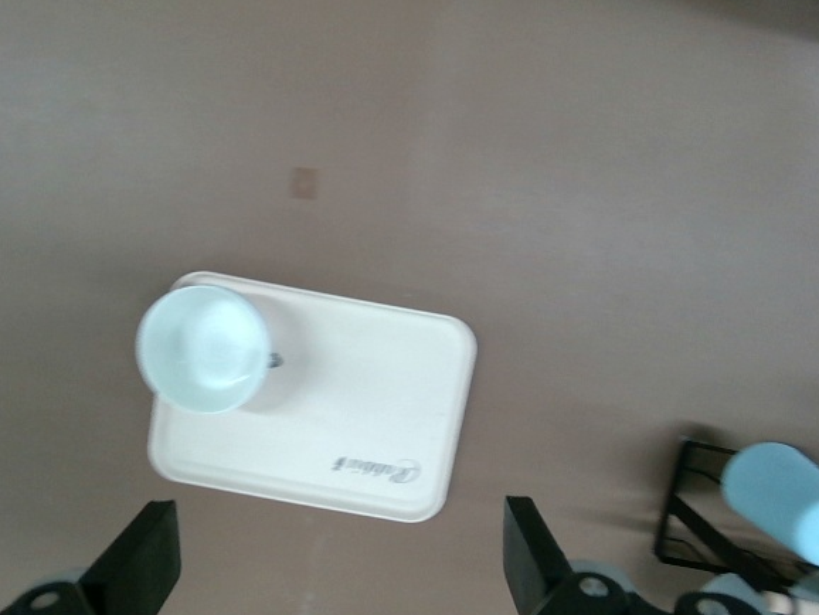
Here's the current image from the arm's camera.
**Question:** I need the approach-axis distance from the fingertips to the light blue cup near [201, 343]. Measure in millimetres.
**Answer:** about 375 mm

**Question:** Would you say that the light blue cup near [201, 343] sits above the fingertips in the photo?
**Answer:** yes

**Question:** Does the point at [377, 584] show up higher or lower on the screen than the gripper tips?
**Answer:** lower

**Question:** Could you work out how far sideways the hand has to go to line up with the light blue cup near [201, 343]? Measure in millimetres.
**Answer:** left: 164 mm

